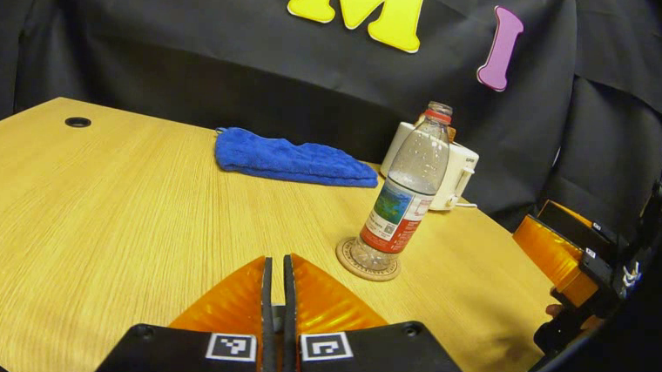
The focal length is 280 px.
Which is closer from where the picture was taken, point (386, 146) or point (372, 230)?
point (372, 230)

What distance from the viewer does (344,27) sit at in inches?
21.06

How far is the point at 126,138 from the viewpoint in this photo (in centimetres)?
38.9

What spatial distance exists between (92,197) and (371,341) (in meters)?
0.320

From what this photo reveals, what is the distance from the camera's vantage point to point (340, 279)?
11.42 inches

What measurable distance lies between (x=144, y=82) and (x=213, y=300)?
60.1 centimetres

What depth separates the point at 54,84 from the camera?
0.383m

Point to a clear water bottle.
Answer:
(408,193)

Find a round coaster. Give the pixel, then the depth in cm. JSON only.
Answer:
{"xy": [359, 270], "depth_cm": 30.6}

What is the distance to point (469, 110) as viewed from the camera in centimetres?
72.0

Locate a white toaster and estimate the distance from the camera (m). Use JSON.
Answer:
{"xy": [456, 172], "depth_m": 0.525}

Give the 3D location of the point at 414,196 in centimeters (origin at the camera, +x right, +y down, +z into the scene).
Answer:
(8.4, 1.4, 27.3)

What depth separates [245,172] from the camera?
44.6 centimetres

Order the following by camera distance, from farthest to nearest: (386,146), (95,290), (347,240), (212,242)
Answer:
(386,146) → (347,240) → (212,242) → (95,290)

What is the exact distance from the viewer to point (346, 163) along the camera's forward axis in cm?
58.2

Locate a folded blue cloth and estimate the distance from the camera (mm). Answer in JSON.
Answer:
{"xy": [291, 158], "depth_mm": 511}

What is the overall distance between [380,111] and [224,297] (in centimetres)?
62.4

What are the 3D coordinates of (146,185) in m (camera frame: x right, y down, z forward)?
(-0.235, 0.006, 0.304)

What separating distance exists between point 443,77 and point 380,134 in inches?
9.90

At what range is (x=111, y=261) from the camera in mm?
177

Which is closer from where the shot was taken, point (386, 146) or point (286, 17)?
point (286, 17)
